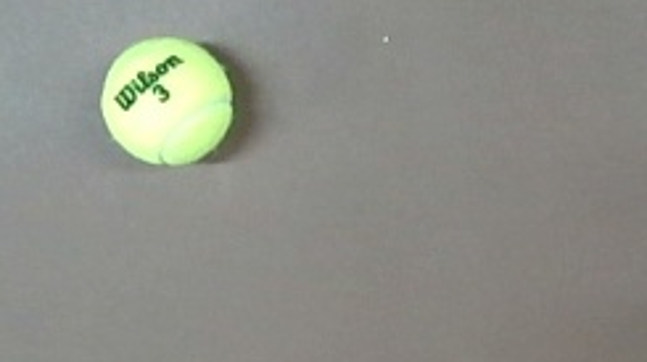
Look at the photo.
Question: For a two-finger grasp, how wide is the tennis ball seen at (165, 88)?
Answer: 6.7 centimetres

